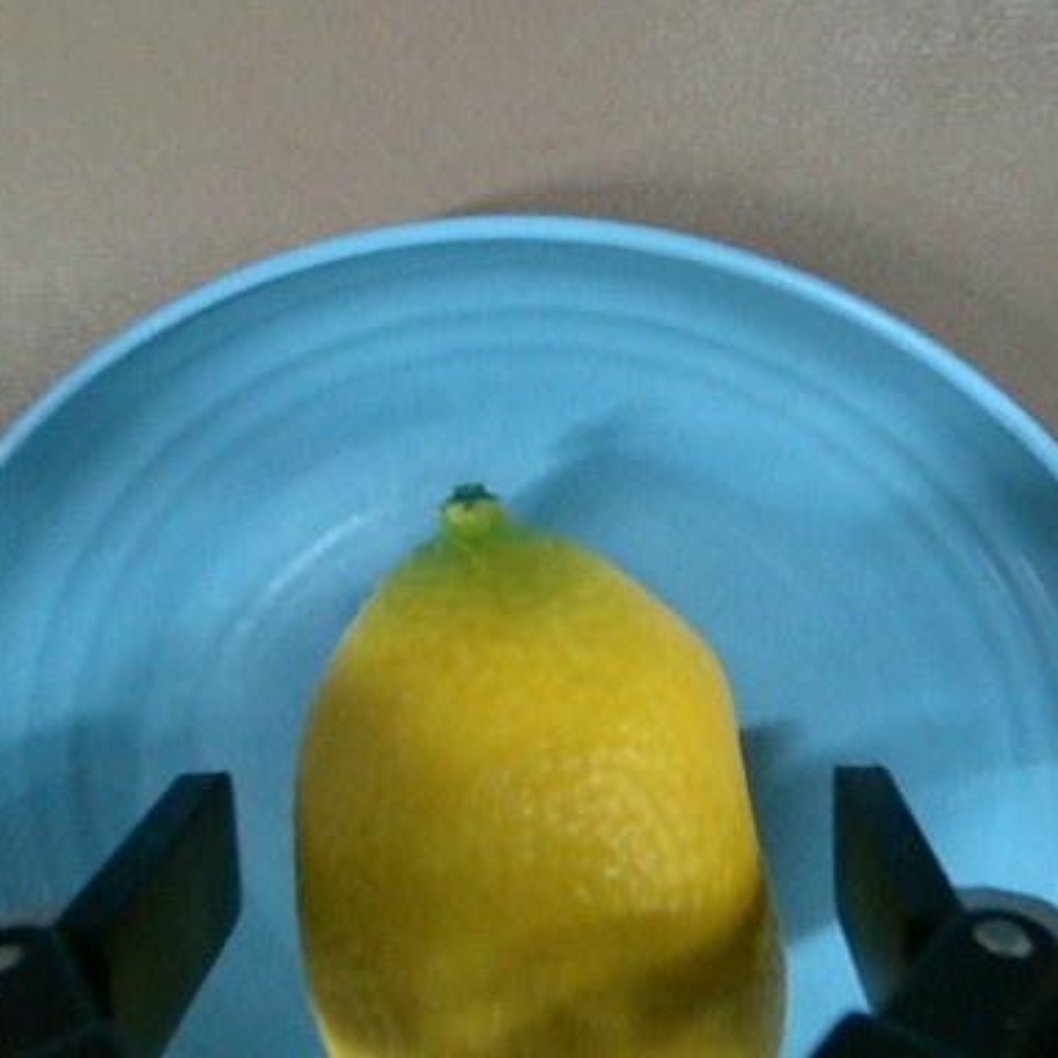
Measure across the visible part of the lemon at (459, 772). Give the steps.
Real span ≈ 5.6 cm
Edge pixels: (297, 772), (746, 772)
Span in the image = 746 − 297 = 449 px
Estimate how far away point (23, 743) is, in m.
0.167
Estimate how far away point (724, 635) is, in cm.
16.7
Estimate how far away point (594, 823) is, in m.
0.117
